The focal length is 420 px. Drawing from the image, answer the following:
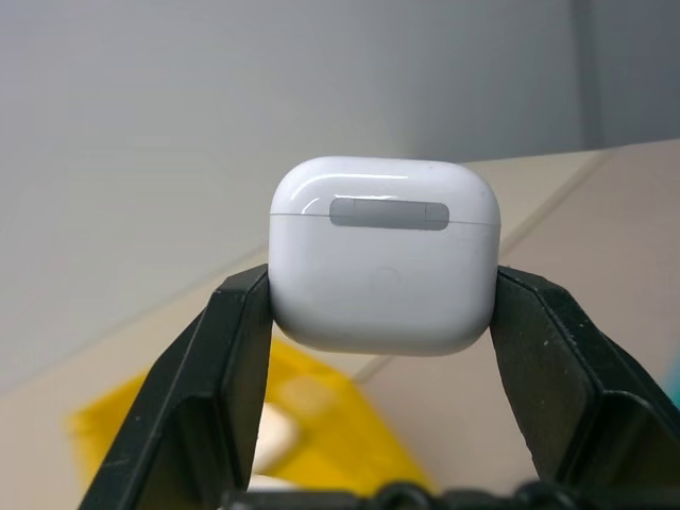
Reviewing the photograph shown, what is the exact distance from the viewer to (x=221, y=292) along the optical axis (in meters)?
0.081

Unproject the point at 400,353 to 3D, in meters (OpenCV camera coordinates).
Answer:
(0.013, 0.021, 0.090)

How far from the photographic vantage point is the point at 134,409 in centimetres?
6.0

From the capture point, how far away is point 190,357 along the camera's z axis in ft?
0.210

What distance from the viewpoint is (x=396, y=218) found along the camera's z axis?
0.282 ft

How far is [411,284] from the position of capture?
8.5cm

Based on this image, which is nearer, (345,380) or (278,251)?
(278,251)

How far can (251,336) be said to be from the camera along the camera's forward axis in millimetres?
78

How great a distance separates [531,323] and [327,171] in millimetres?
50

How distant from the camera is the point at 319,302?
86mm

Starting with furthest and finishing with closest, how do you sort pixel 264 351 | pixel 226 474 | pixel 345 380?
1. pixel 345 380
2. pixel 264 351
3. pixel 226 474

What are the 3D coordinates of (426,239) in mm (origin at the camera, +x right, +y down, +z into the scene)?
(18, -4, 85)

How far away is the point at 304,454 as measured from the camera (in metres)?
0.250

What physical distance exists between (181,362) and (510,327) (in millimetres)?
64

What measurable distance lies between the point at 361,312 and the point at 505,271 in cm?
3.3

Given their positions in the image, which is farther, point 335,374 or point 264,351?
point 335,374

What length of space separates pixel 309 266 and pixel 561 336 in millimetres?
47

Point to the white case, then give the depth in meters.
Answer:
[385, 256], 0.085 meters
